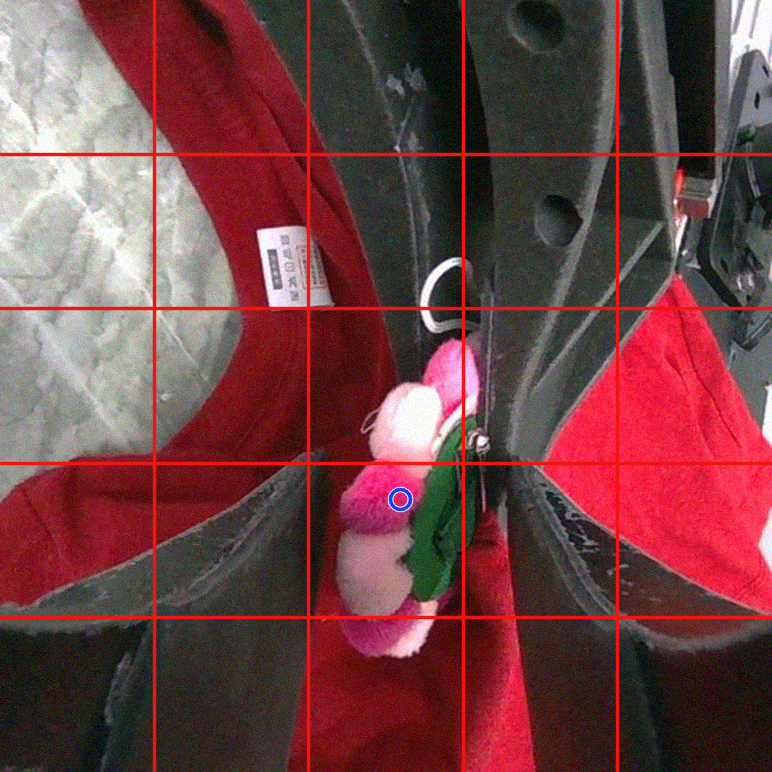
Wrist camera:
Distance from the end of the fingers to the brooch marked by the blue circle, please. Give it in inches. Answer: 0.9 in
